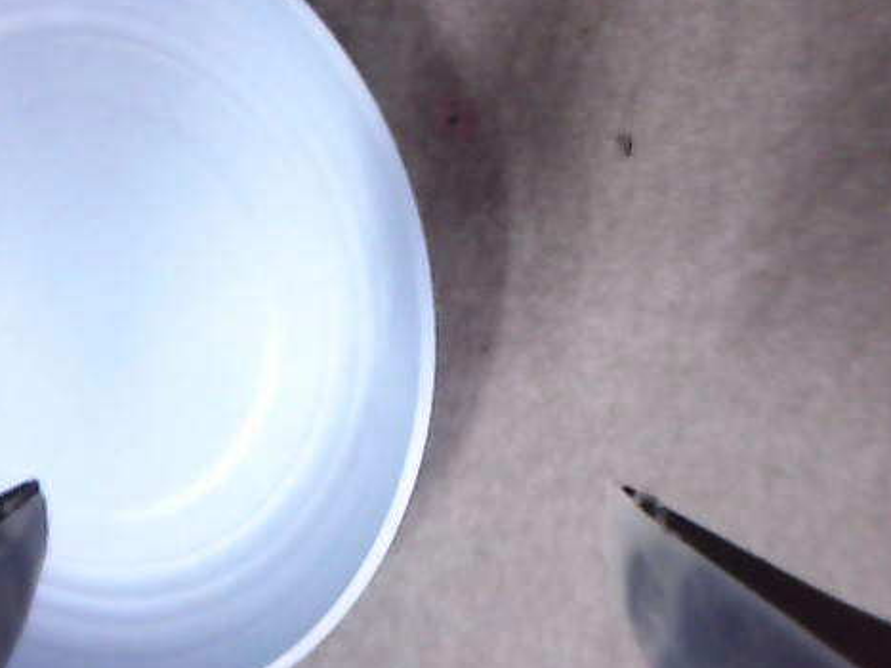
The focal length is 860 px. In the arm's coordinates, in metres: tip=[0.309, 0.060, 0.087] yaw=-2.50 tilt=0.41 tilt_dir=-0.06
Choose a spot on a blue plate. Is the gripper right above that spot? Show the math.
Blue plate: pixel (81, 285)
Going straight down, the gripper lands at: (429, 425)
Error right in the image ~ -0.096 m
Error up in the image ~ 0.028 m
Image right, in the arm's axes = (cos(yaw), sin(yaw)) = (cos(-2.50), sin(-2.50)) = (-0.801, -0.598)
Image up, in the arm's axes = (-sin(yaw), cos(yaw)) = (0.598, -0.801)
Move = error right * image right + error up * image up = -0.096 * (-0.801, -0.598) + 0.028 * (0.598, -0.801) = (0.094, 0.035) m
Target = tip + move = (0.309, 0.060) + (0.094, 0.035) = (0.403, 0.095) m
Length of the move = sqrt(0.094**2 + 0.035**2) = 0.100 m
Lined up (within 0.02 m)? 0.100 >= 0.02, so no
